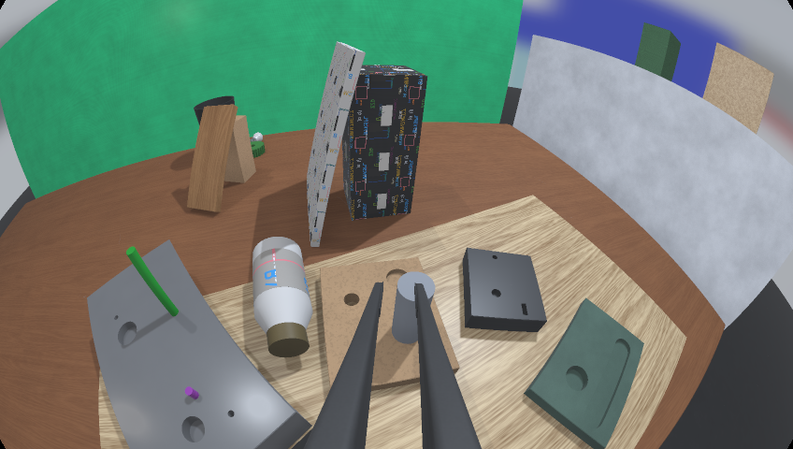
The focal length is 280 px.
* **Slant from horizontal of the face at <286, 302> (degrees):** 33
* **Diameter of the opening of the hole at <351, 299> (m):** 0.013
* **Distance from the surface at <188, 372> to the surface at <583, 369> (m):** 0.294
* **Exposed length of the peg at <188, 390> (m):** 0.008
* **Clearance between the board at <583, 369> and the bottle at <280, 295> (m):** 0.167
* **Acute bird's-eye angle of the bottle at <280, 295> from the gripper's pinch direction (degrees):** 67
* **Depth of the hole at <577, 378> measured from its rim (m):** 0.008
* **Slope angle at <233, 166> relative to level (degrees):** 90
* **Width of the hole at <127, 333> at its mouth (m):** 0.021
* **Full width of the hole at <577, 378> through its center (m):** 0.024
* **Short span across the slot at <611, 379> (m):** 0.021
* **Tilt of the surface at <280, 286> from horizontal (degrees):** 9
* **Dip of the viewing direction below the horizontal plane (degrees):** 40
